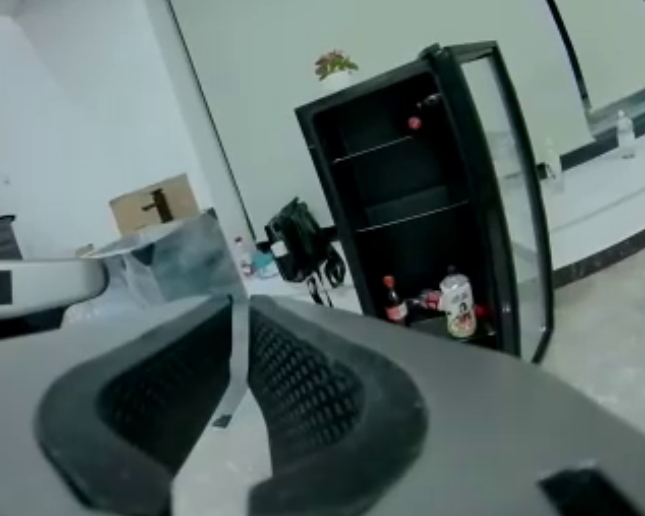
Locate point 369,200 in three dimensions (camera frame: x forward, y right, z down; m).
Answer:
(1.089, 0.167, -0.197)

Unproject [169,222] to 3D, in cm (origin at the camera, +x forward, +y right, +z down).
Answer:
(138.1, -73.7, -14.4)

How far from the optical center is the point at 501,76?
0.795 meters

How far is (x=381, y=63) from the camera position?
46.63 inches

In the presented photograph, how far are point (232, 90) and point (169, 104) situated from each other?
1.115ft

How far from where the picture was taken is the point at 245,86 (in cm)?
131.4

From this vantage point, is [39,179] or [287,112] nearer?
[287,112]

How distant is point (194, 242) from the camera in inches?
47.10

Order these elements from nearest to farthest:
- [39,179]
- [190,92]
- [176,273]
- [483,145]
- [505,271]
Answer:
[483,145] → [505,271] → [176,273] → [190,92] → [39,179]

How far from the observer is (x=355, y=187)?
1014mm

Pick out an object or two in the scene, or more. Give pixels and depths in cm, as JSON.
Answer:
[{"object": "shelf", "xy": [428, 208], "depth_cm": 107.0}]

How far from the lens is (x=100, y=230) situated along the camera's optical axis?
1.619 meters

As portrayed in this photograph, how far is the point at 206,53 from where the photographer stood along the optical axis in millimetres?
1262

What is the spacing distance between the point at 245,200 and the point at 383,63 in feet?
3.205

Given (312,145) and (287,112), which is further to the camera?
(287,112)

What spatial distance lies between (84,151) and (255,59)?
1.204 meters

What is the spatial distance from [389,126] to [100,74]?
1.575m

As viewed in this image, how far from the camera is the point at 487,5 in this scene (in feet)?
3.282
